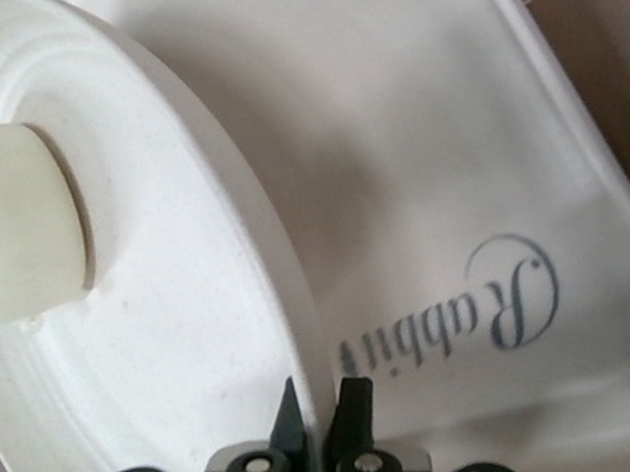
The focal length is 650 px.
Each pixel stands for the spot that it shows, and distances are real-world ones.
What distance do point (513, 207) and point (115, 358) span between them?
162 mm

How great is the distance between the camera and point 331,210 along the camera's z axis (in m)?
0.197

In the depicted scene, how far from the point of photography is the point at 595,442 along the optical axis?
0.158 metres

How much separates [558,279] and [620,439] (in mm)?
40

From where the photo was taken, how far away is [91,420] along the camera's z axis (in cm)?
26.2

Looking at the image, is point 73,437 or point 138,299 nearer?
point 138,299

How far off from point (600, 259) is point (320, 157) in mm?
86

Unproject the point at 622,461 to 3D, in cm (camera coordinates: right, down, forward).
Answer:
(7.3, 5.3, 15.3)

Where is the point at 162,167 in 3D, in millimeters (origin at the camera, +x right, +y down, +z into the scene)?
(-45, -21, 196)

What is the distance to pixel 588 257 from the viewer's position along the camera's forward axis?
0.475 feet

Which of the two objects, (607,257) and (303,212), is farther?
(303,212)

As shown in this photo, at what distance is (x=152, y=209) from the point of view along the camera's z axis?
0.208 metres

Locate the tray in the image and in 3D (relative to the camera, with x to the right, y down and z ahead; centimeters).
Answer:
(503, 158), at (4.5, -1.9, 15.2)

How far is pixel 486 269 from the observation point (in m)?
0.165

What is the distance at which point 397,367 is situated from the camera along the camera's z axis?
0.651 ft

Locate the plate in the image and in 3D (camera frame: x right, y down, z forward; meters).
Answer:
[167,325], at (-0.048, 0.029, 0.223)

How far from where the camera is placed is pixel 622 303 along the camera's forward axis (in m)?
0.143

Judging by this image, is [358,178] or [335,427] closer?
[335,427]

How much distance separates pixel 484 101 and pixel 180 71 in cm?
11.8
